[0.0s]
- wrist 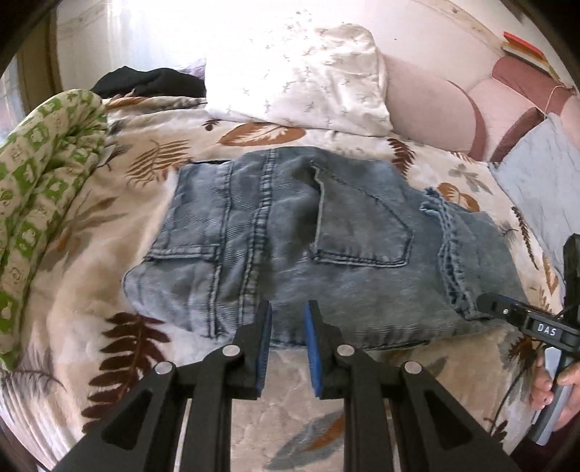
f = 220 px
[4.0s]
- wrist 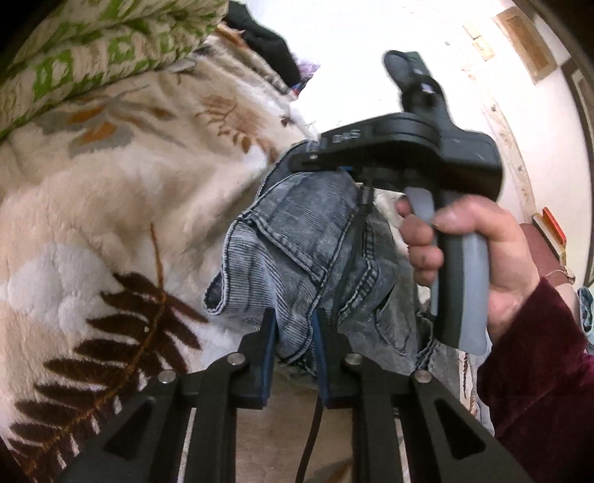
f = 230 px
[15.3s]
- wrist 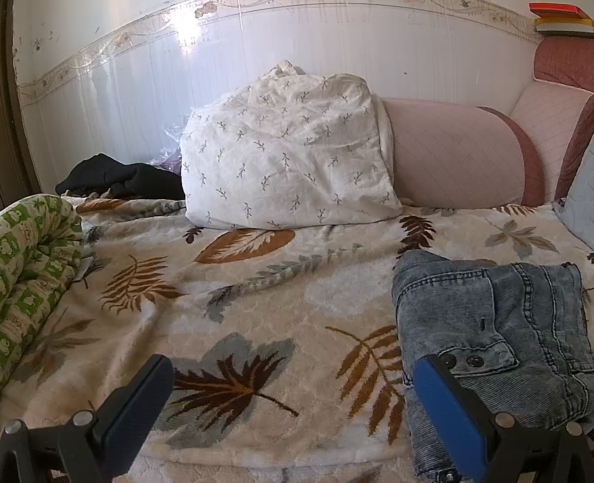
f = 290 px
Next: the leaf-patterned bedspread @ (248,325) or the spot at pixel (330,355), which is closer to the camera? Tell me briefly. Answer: Pretty sure it's the spot at pixel (330,355).
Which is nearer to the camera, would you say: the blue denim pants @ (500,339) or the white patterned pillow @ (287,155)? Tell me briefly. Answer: The blue denim pants is nearer.
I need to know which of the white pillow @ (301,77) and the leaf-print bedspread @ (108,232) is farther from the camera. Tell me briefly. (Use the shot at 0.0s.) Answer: The white pillow sits farther back.
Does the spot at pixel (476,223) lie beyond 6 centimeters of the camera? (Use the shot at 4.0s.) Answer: yes
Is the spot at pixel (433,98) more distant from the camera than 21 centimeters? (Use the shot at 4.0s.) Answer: no
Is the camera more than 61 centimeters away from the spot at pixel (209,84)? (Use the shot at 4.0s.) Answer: no
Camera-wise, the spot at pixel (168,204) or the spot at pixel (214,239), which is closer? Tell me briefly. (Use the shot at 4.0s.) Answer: The spot at pixel (168,204) is in front.
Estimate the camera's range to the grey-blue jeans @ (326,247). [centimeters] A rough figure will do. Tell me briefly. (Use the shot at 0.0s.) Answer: 17 centimeters from the camera.
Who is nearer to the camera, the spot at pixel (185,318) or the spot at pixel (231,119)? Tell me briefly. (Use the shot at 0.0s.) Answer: The spot at pixel (185,318) is the nearer one.
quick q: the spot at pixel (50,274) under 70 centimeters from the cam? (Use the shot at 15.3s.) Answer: yes
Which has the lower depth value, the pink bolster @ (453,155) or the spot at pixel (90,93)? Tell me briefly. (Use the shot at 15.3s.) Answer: the pink bolster @ (453,155)
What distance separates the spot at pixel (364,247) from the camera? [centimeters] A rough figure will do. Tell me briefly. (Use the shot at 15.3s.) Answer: Its depth is about 42 centimeters.
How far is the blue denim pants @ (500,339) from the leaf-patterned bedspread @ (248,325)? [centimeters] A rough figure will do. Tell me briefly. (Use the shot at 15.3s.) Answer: Straight line: 25 centimeters.
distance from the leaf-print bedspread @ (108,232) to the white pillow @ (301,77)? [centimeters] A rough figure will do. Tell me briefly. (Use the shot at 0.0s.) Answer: Roughly 39 centimeters in a straight line.
